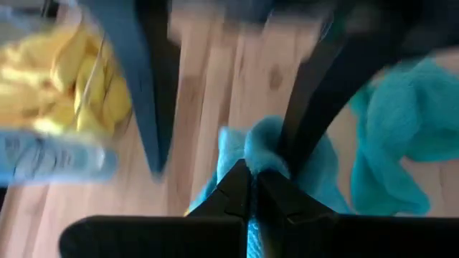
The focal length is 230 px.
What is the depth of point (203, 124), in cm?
35.8
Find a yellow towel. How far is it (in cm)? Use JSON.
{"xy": [46, 61], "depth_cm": 30.6}
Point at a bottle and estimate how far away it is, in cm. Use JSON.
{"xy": [41, 158], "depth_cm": 26.0}
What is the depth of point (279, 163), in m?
0.10
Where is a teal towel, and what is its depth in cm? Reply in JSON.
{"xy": [407, 108], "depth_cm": 22.4}
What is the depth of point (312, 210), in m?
0.06
